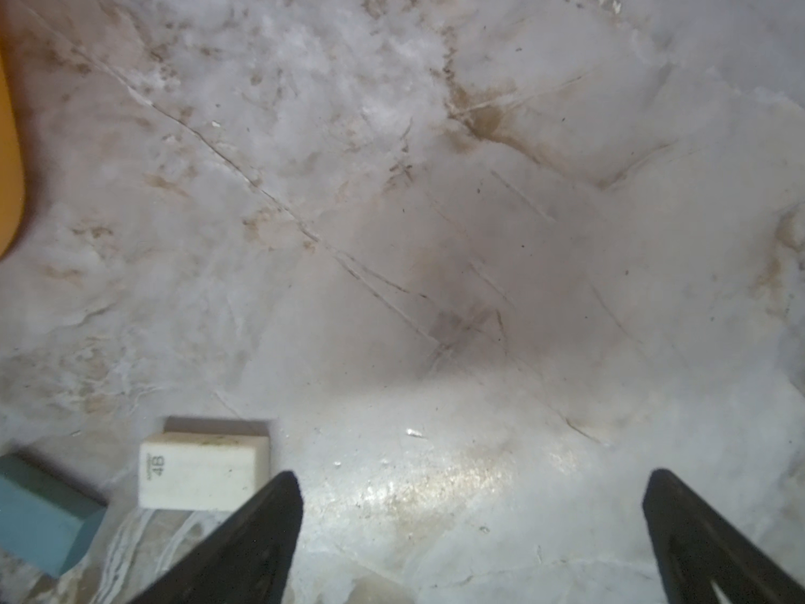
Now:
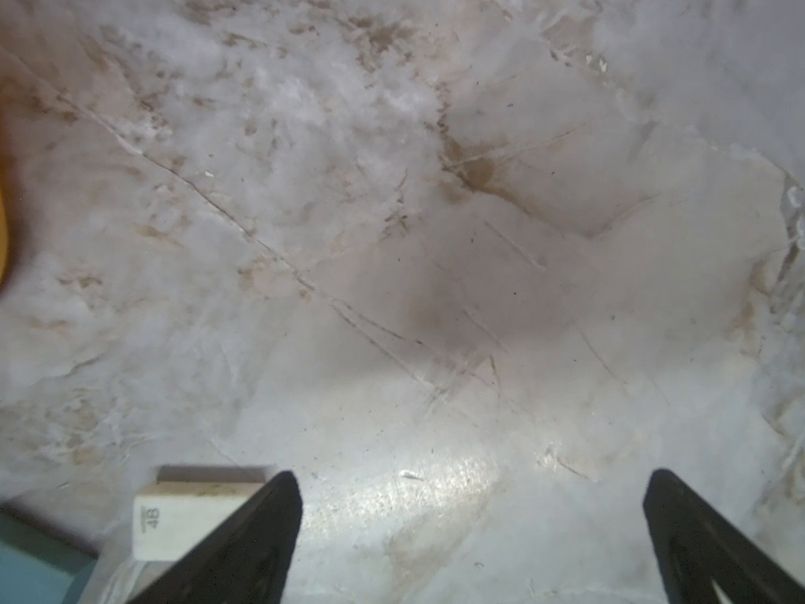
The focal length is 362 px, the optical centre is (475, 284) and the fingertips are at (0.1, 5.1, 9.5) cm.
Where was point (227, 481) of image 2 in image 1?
[231, 434]
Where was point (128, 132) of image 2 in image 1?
[139, 83]
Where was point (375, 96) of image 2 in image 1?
[380, 43]
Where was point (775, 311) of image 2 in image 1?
[804, 268]
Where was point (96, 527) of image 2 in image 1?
[105, 475]
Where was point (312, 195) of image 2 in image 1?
[316, 145]
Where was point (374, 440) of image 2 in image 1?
[378, 396]
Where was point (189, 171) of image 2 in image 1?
[197, 122]
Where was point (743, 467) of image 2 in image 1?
[769, 436]
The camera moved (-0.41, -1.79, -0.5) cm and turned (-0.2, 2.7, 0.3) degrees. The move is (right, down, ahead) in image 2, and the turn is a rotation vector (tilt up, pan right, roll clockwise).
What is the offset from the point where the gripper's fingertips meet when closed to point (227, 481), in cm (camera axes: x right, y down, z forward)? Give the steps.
In image 1: (231, 434)
Lens distortion: small
With the camera's turn undone = (231, 434) rotated by (0.2, -2.7, -0.3) degrees = (207, 439)
Disparity in y = 439 - 481 = -42 px
Pixels from centre = 439 - 284 = 155 px
Depth = (focal length * move down - pixels from centre * move ahead) / disparity = (362 * (-1.79) - 155 * (-0.5)) / (-42) = (-647.98 - (-77.5)) / (-42) = -570.48 / (-42) = 13.6 cm
Right of the camera: about -9.4 cm
Down from the camera: about 6.9 cm
Offset = (right, down, depth) - fingertips = (-9.4, 6.9, 13.6) - (0.1, 5.1, 9.5) = (-9.5, 1.8, 4.1) cm
Would closing now pinch that exact spot? no
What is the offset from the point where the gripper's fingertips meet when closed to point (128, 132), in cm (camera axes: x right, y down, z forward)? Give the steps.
In image 1: (139, 83)
Lens distortion: small
With the camera's turn undone = (139, 83) rotated by (0.2, -2.7, -0.3) degrees = (104, 74)
Disparity in y = 74 - 132 = -58 px
Pixels from centre = 74 - 284 = -210 px
Depth = (focal length * move down - pixels from centre * move ahead) / disparity = (362 * (-1.79) - (-210) * (-0.5)) / (-58) = (-647.98 - 105) / (-58) = -752.98 / (-58) = 13.0 cm
Right of the camera: about -12.5 cm
Down from the camera: about -5.1 cm
Offset = (right, down, depth) - fingertips = (-12.5, -5.1, 13.0) - (0.1, 5.1, 9.5) = (-12.6, -10.2, 3.5) cm
Would closing now pinch that exact spot? no
